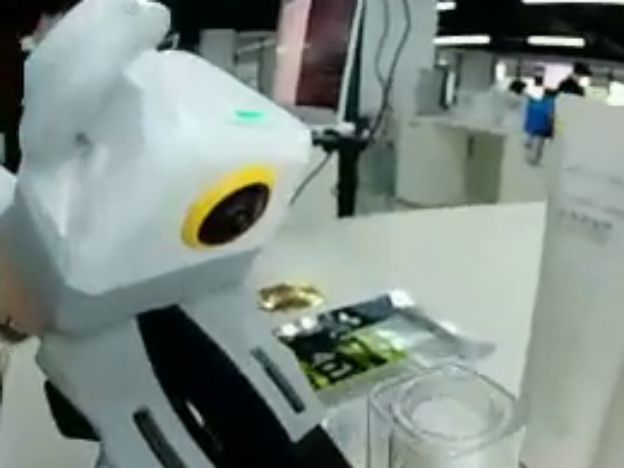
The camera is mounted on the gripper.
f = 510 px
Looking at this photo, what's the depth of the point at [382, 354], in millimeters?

351 millimeters

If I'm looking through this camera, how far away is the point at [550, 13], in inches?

184.7 inches

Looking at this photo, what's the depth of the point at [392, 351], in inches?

13.9 inches

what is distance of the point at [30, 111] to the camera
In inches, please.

4.2 inches

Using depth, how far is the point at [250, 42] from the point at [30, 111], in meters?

5.401 meters

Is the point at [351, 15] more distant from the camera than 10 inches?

yep

